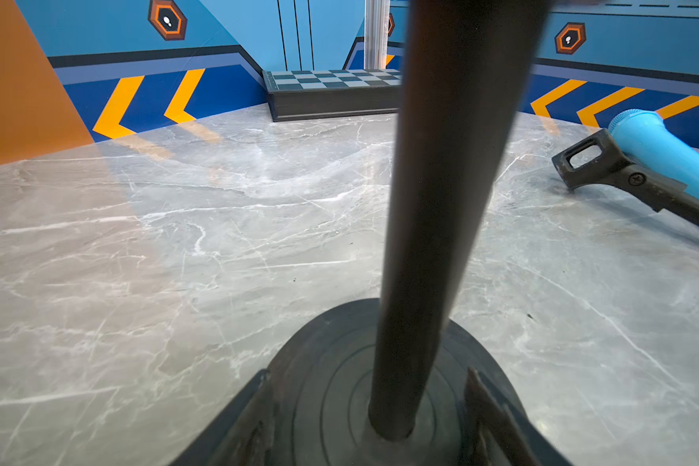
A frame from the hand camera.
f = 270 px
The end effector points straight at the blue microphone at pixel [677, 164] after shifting thirty-one centimetres to the right and two centimetres up.
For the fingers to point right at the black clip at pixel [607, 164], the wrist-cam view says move up.
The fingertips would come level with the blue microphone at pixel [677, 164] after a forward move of twenty-one centimetres.
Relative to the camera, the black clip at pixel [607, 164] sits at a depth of twenty-four centimetres.
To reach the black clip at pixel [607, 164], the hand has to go right.
